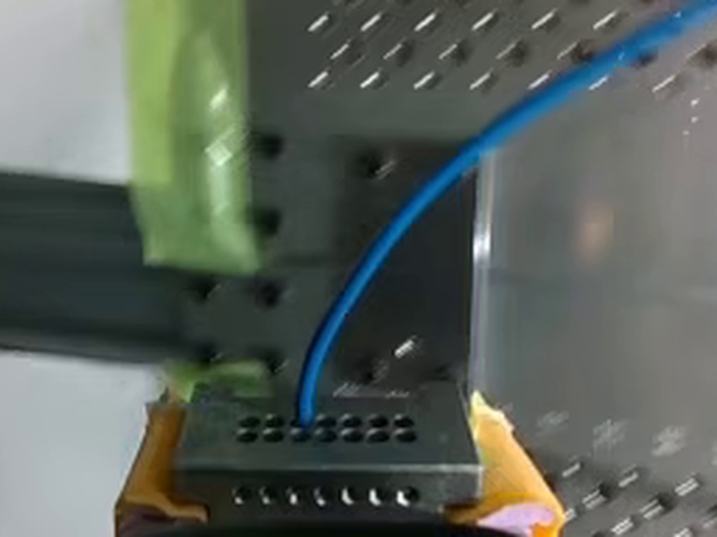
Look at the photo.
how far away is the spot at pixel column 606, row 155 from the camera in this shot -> 295 millimeters
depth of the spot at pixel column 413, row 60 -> 306 millimeters
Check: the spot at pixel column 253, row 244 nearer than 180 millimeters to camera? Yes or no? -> no
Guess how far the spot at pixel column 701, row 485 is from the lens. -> 305 millimeters
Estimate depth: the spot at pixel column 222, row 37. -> 324 millimeters
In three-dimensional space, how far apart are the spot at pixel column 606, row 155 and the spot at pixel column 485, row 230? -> 47 millimeters
